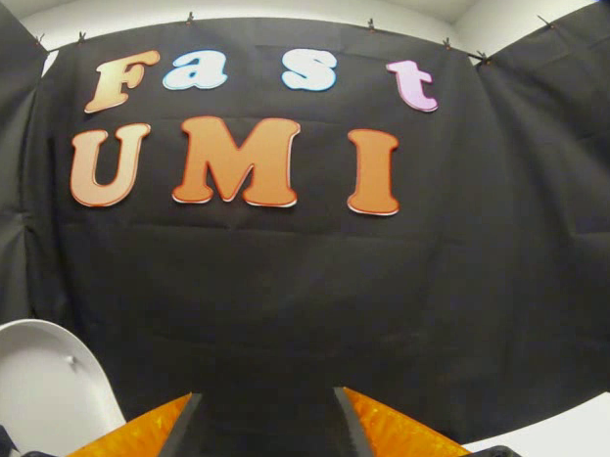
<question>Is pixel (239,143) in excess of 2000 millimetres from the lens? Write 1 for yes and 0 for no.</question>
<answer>0</answer>
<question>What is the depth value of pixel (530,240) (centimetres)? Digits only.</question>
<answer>96.8</answer>
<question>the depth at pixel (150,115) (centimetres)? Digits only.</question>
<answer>101.6</answer>
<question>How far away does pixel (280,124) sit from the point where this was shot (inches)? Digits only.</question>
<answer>40.8</answer>
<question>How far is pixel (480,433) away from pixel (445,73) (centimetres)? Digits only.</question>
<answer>177.9</answer>
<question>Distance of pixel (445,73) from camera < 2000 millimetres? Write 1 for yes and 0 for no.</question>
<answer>1</answer>
